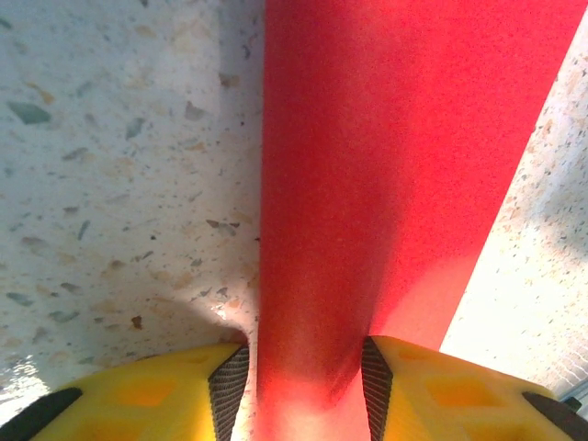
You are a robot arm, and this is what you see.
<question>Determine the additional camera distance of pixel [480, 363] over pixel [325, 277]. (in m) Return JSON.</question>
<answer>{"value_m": 0.102}</answer>
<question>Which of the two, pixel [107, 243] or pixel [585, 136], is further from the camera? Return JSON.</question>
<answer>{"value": "pixel [585, 136]"}</answer>
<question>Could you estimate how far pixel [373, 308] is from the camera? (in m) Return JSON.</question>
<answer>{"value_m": 0.102}</answer>
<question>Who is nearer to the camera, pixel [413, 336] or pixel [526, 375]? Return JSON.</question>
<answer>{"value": "pixel [413, 336]"}</answer>
